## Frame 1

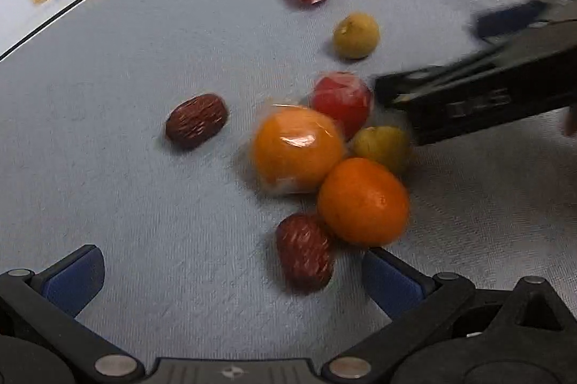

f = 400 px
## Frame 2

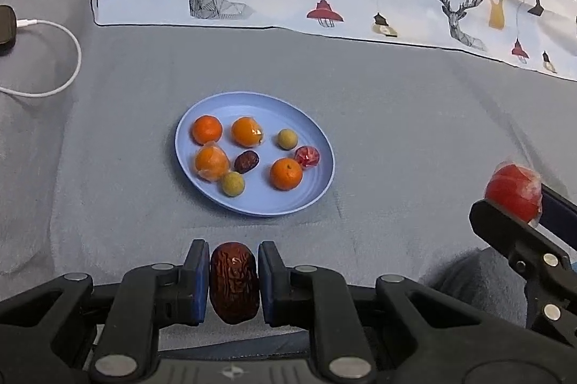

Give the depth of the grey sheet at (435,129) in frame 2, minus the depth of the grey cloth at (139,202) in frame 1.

42.3 centimetres

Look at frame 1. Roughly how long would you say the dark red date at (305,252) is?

3.1 centimetres

